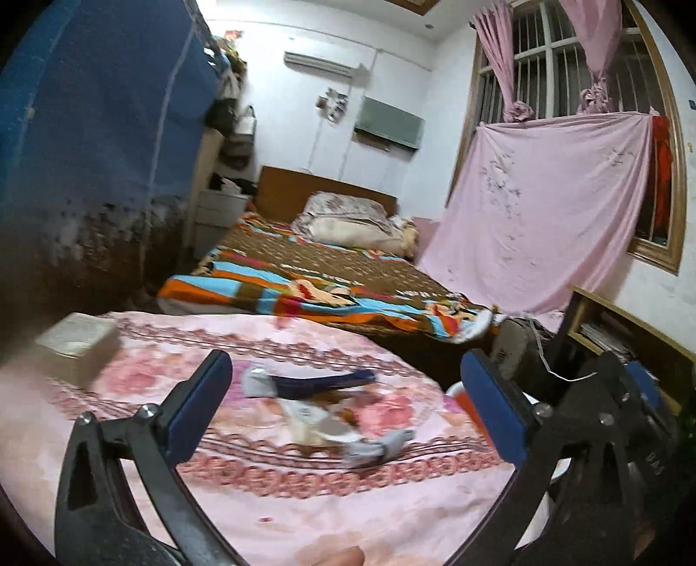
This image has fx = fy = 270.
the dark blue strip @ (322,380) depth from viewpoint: 27 cm
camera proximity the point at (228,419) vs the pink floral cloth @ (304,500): the pink floral cloth @ (304,500)
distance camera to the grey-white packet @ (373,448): 19 cm
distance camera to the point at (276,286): 85 cm
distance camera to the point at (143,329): 31 cm
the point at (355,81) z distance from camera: 227 cm
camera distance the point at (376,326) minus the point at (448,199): -115 cm
